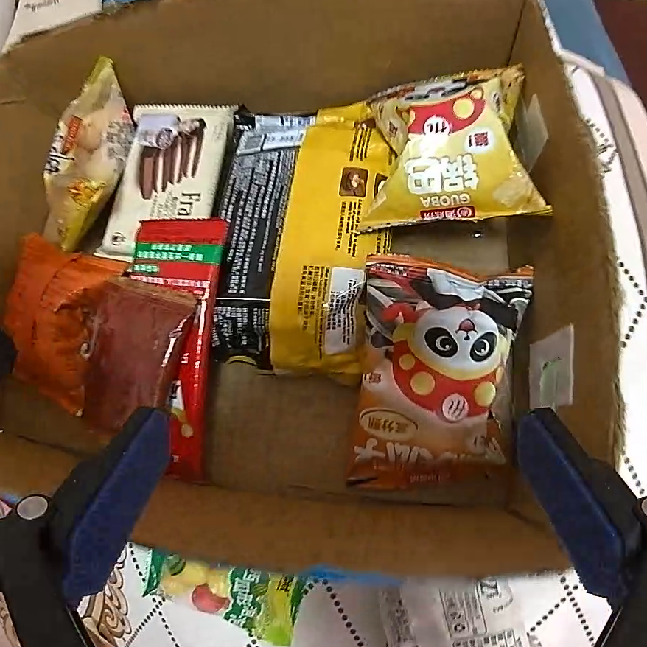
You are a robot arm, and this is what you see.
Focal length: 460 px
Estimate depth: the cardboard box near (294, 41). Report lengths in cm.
It's about 24.5 centimetres away.
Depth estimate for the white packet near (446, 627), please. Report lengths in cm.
Maybe 17.9 centimetres.
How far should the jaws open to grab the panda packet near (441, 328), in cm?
Something like 6.9 centimetres.
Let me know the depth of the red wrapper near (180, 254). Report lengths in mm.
It's about 248 millimetres away.
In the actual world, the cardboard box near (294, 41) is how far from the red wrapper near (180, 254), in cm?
Looks like 14.3 centimetres.
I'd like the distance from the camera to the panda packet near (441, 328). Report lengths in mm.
Estimated at 207 millimetres.
